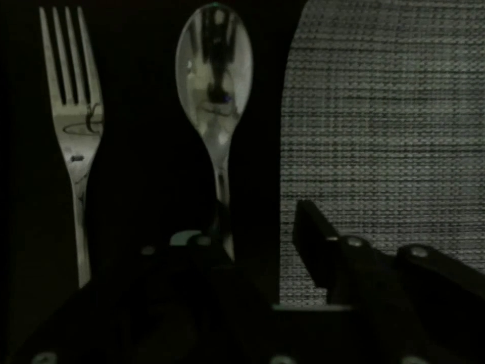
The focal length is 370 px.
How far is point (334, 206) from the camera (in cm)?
17.6
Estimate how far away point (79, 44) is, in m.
0.162
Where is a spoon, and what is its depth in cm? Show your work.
Position in the image: (214, 48)
Opposite edges: (181, 102), (245, 107)
Apparent size = sqrt((245 - 181)**2 + (107 - 102)**2) = 64 px
Physical size ~ 2.8 cm
Distance = focal length * physical size / apparent size = 370 * 2.8 / 64 = 16.2 cm
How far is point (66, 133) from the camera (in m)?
0.164
